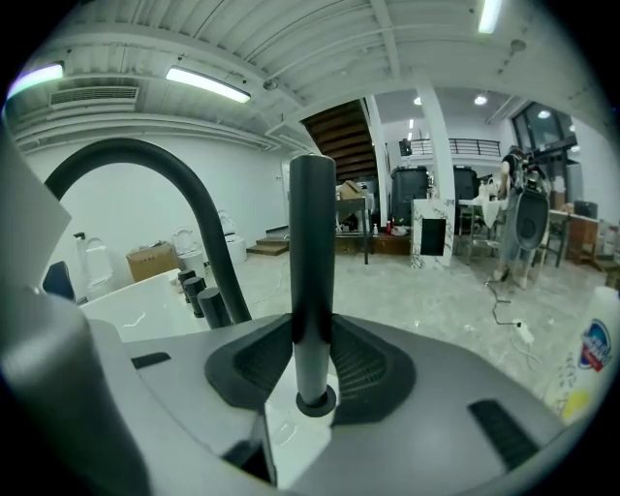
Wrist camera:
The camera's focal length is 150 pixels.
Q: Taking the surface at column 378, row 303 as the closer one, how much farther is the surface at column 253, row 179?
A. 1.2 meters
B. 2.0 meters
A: B. 2.0 meters
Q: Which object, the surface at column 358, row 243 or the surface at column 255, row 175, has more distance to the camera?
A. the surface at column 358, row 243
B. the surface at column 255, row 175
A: B. the surface at column 255, row 175
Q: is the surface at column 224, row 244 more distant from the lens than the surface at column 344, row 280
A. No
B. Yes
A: A. No
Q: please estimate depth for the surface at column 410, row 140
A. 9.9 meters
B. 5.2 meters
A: B. 5.2 meters
